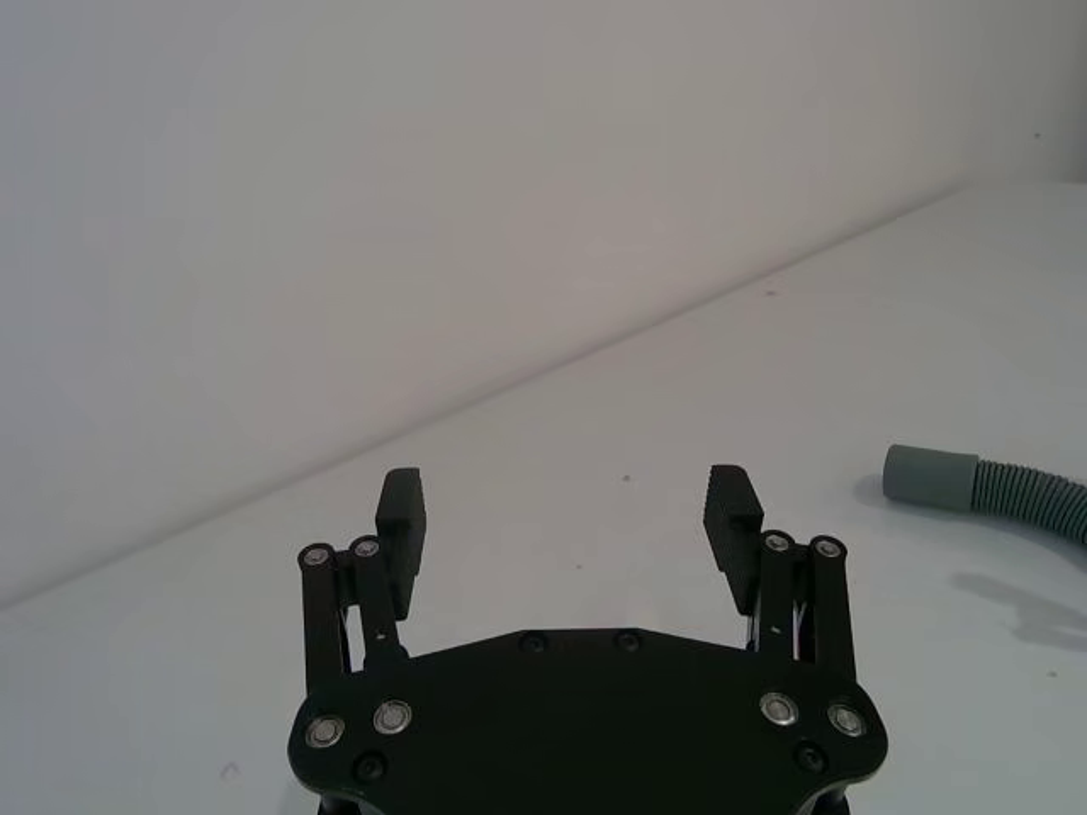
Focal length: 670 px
> Set the gripper width for the plain wider cuff at (933, 474): how wide is it?
[a] 5.4 cm
[b] 3.0 cm
[c] 0.9 cm
[d] 1.6 cm
b
